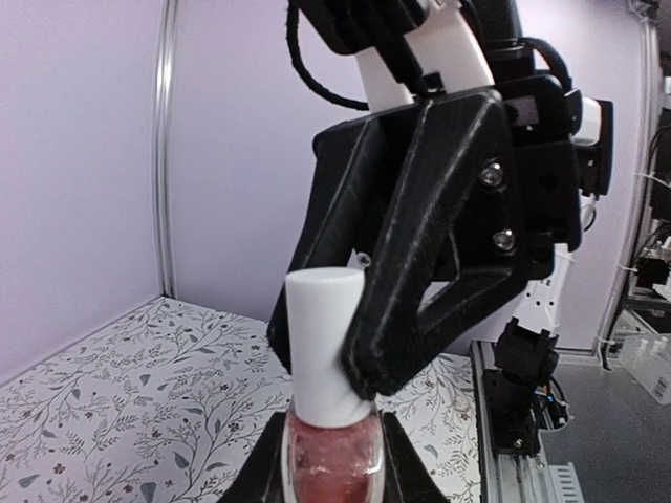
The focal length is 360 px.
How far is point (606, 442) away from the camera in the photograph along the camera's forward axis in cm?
36.0

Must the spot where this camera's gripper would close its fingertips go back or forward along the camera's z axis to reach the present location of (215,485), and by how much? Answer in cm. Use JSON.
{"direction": "forward", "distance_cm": 23.1}

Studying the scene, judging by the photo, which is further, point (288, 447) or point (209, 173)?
point (209, 173)

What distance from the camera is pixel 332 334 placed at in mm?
64

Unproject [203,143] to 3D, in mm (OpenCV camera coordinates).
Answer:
(-283, -229, 733)

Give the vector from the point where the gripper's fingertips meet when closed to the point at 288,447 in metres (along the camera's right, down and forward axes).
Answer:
(-0.009, -0.010, -0.027)

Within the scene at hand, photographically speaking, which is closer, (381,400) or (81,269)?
(381,400)

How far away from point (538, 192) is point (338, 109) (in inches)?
23.09

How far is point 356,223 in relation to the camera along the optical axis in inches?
3.89

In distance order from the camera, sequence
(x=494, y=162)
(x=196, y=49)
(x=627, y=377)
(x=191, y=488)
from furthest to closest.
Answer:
(x=196, y=49)
(x=627, y=377)
(x=191, y=488)
(x=494, y=162)

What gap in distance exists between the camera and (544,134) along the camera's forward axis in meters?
0.099

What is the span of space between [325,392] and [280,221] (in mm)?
672

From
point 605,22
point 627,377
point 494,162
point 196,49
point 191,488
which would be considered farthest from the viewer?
point 196,49

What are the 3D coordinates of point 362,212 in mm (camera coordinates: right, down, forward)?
(9, -10, 101)

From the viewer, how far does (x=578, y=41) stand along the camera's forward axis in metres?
0.474

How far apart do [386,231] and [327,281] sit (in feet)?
0.063

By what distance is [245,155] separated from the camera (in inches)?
28.04

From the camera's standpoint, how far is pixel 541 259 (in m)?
0.108

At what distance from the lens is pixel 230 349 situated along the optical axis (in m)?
0.610

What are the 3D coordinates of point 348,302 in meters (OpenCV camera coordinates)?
(0.003, 0.010, 0.064)

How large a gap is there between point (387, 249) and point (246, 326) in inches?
26.47

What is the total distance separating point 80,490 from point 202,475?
0.498 feet

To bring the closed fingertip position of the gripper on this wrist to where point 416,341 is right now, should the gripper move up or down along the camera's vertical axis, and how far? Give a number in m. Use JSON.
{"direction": "up", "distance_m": 0.033}

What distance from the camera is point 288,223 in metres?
0.719

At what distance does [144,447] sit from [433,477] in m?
0.356

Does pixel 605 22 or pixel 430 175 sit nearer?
pixel 430 175

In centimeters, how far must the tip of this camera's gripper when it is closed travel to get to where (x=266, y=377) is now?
48.4
